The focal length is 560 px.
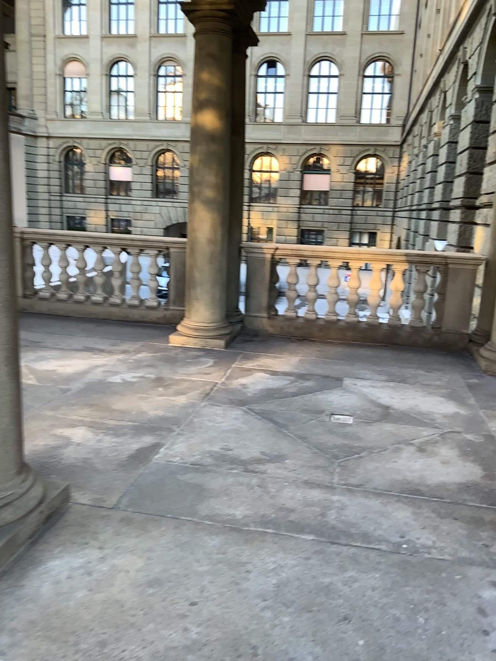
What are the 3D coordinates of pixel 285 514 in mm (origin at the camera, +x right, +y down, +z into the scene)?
(174, 847, 2567)

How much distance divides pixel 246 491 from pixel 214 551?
0.52 meters

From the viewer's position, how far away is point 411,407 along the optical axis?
4.06m

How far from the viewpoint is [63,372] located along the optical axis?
14.6ft

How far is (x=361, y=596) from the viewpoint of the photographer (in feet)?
6.69

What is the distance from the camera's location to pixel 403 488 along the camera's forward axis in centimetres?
285

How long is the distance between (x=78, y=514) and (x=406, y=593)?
141cm

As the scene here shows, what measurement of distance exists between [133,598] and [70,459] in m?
1.19

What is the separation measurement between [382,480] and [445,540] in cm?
55

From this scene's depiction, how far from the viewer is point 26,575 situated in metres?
2.09

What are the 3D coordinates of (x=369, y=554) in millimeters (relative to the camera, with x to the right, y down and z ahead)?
(499, 916, 2290)

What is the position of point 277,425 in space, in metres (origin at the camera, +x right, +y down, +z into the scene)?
(0.20, 0.62, 3.63)

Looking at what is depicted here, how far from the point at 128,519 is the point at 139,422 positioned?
1.14 meters

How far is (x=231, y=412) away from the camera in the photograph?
3829 millimetres

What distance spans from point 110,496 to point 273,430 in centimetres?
121

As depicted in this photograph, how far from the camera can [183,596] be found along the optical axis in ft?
6.60

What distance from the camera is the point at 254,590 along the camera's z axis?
6.73ft

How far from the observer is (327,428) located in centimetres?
362
